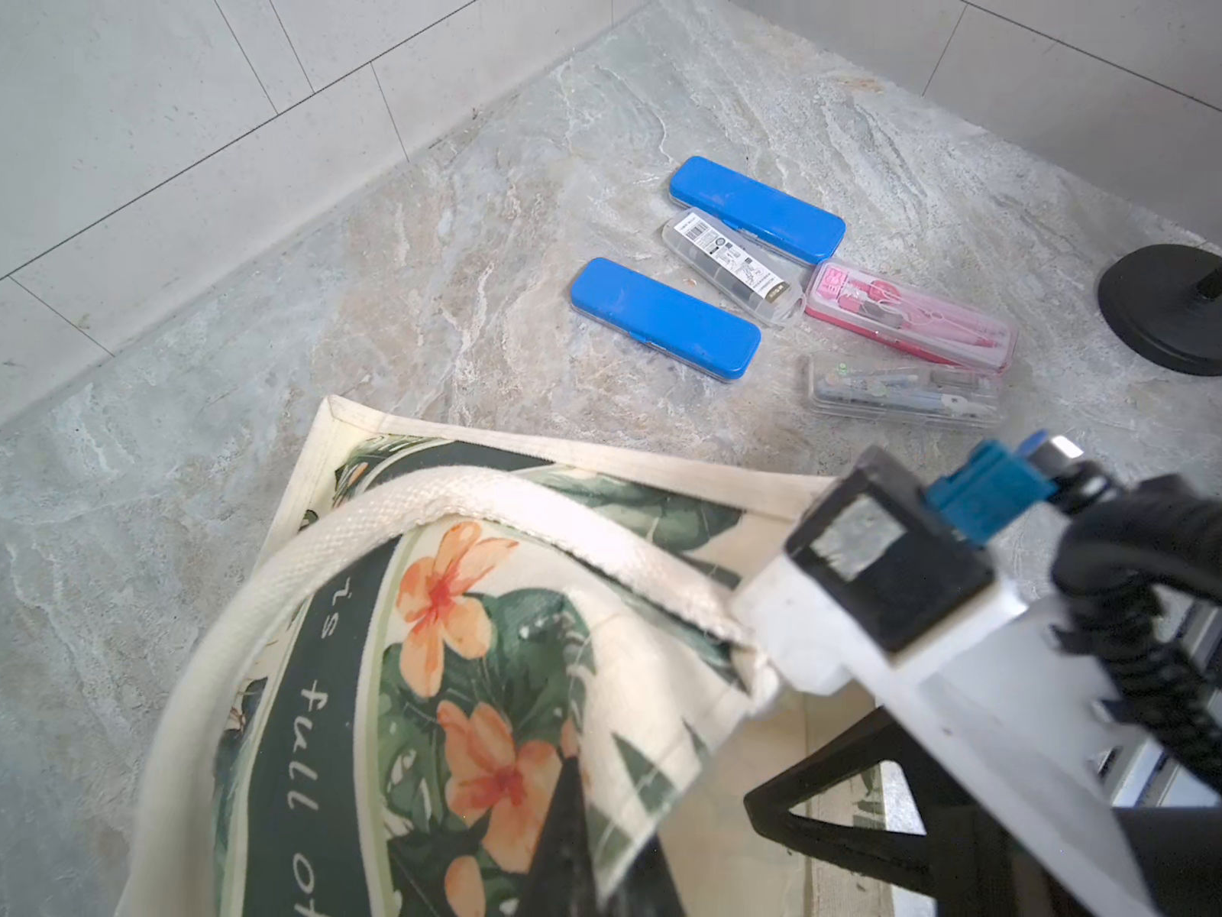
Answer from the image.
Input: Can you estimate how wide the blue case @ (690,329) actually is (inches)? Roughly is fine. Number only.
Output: 2
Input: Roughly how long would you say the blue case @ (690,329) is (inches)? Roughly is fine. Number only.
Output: 6
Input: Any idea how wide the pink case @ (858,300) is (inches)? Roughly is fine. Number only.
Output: 2
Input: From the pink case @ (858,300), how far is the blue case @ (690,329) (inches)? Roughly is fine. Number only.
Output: 5
